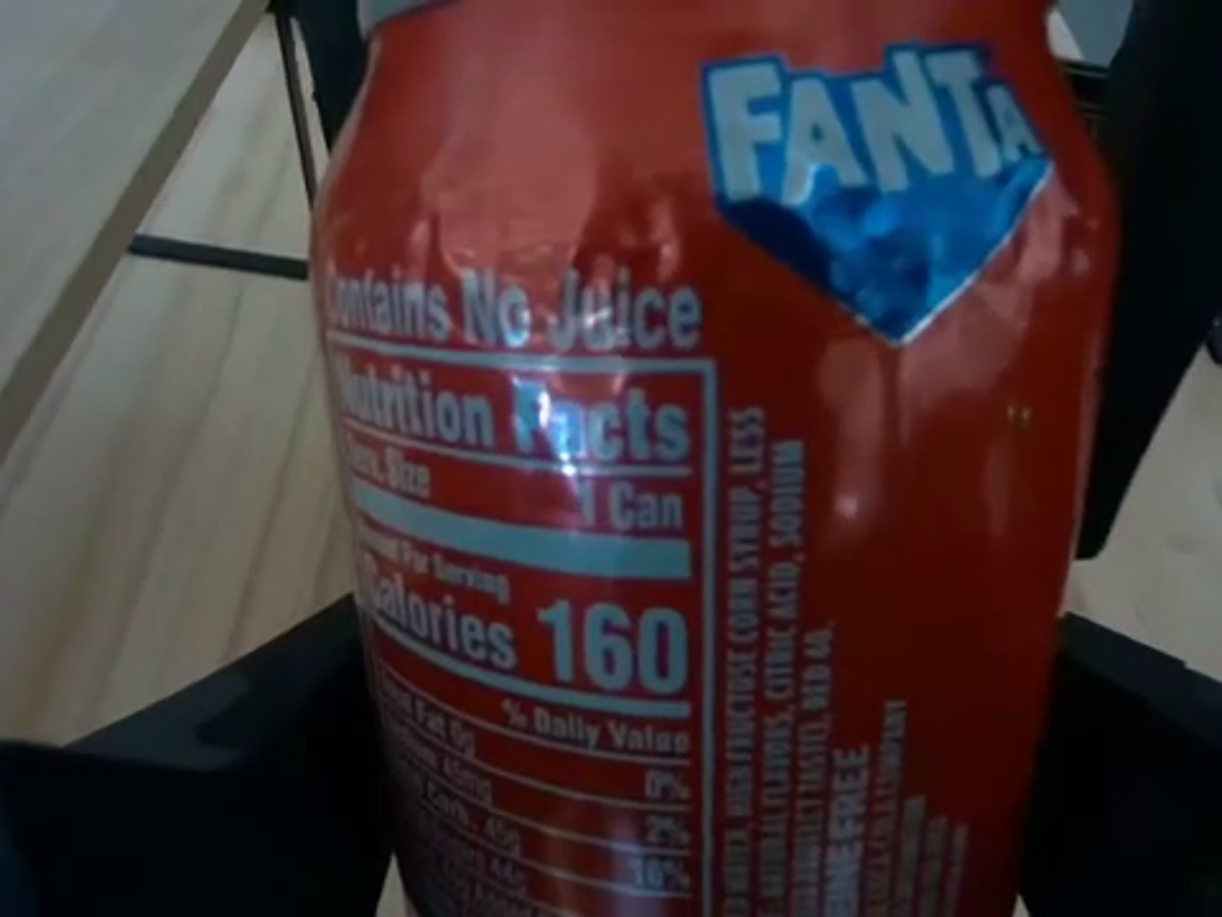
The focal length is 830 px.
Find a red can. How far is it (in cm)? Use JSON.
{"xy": [714, 253], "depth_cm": 5.1}
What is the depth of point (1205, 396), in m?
0.45
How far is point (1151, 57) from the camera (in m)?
0.06
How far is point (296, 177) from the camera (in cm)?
43.1
